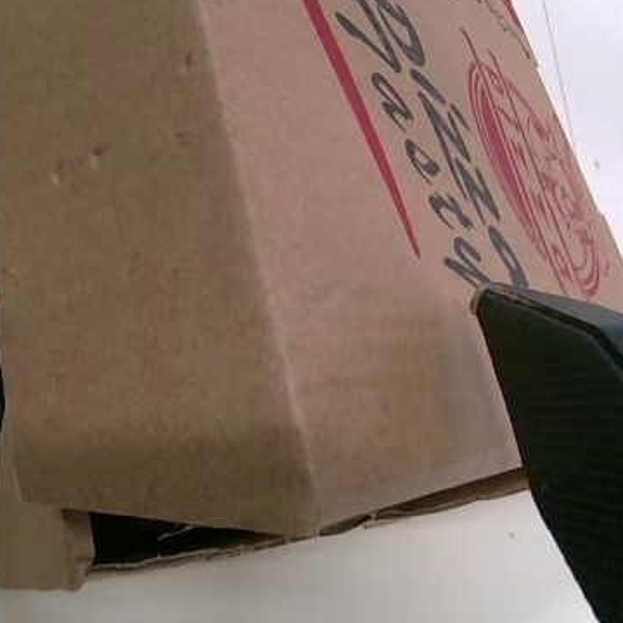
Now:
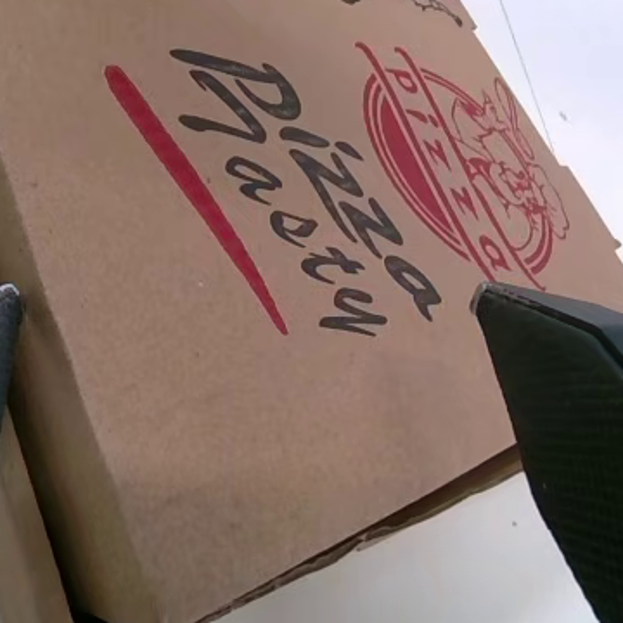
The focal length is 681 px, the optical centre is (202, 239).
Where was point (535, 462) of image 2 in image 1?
on the gripper
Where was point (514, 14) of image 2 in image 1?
[565, 60]
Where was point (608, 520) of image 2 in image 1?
on the gripper
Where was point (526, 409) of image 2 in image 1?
on the gripper
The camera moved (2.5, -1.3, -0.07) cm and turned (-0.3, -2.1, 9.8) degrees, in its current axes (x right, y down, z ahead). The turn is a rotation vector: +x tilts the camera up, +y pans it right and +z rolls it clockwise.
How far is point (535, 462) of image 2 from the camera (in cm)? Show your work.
In image 1: it moves with the camera, so can't triangulate
Estimated depth ~ 8.7 cm
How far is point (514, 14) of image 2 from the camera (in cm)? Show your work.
In image 1: (565, 60)
Lens distortion: small
With the camera's turn undone = (565, 60) rotated by (0.3, 2.1, -9.8) degrees = (561, -10)
Parallax in x = 561 - 514 = 47 px
Pixels from centre = 561 - 202 = 359 px
Depth = (focal length * move right - pixels from centre * move ahead) / parallax = (681 * 2.5 - 359 * (-0.07)) / 47 = (1702.5 - (-25.13)) / 47 = 1727.63 / 47 = 36.8 cm
